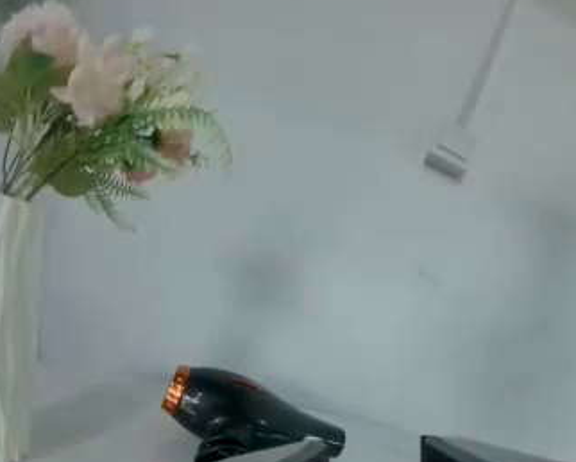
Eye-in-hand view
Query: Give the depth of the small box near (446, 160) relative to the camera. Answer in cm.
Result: 49.2
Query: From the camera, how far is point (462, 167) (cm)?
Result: 47.9
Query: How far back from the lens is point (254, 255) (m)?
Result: 0.580
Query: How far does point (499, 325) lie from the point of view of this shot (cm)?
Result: 42.6
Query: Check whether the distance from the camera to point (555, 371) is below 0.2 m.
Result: No
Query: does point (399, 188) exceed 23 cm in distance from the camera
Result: Yes
